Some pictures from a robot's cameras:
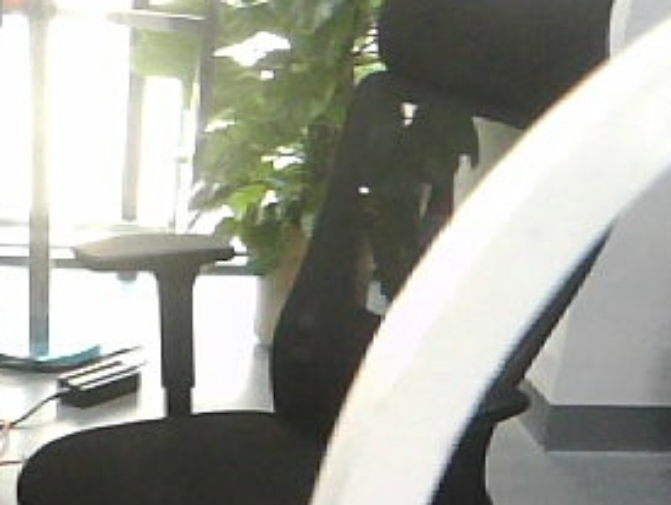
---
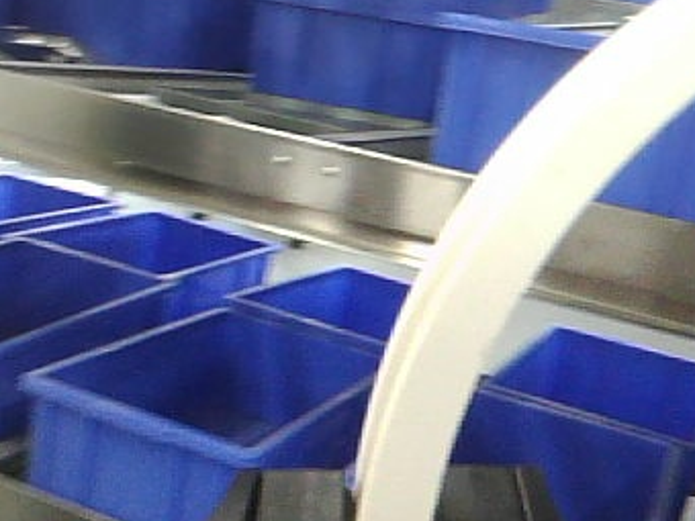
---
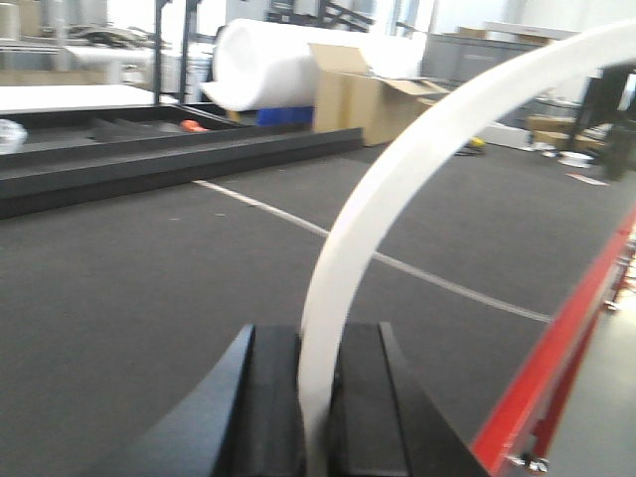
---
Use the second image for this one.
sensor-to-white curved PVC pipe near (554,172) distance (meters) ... 0.1
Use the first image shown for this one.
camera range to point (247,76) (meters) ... 2.7
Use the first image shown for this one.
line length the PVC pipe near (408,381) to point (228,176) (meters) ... 2.6
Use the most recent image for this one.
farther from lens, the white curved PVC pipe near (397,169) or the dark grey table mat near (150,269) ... dark grey table mat
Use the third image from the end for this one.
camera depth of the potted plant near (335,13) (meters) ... 2.5
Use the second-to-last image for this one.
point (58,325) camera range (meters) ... 1.5
